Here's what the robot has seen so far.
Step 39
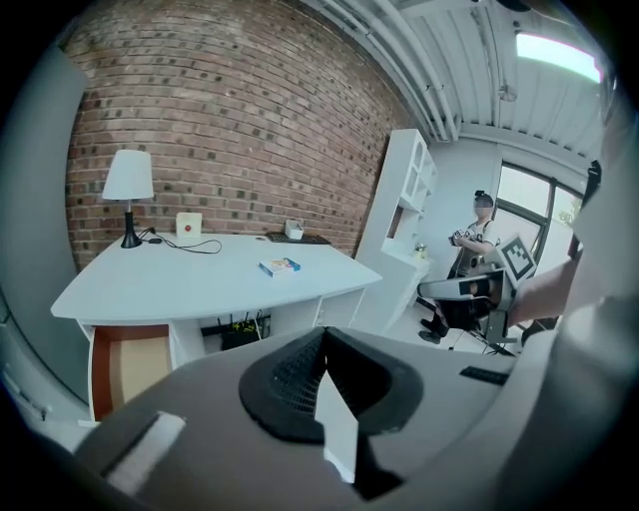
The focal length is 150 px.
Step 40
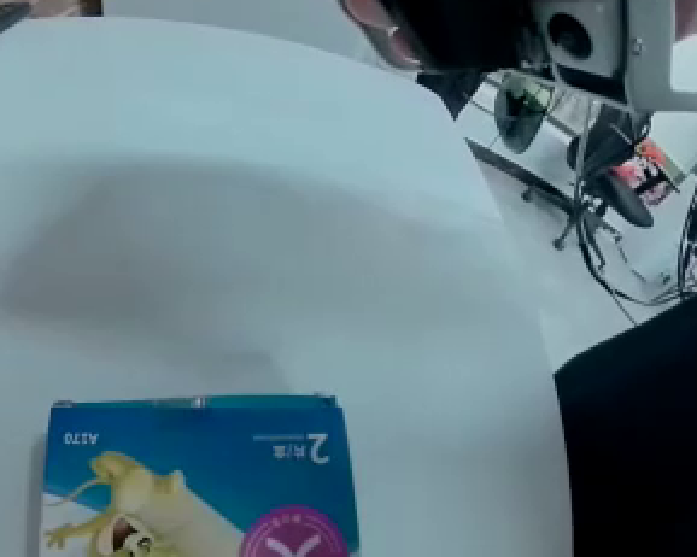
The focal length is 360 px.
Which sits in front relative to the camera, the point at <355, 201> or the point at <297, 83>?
The point at <355, 201> is closer to the camera.

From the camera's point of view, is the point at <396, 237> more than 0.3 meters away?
No

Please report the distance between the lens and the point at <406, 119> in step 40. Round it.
Around 0.4 meters.

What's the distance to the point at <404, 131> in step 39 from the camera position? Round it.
Around 1.1 meters.

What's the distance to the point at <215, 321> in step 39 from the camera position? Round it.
Maybe 0.8 meters.

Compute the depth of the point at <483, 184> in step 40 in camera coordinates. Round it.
0.3 meters or so.

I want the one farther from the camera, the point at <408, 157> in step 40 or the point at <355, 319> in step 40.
I think the point at <408, 157> in step 40.

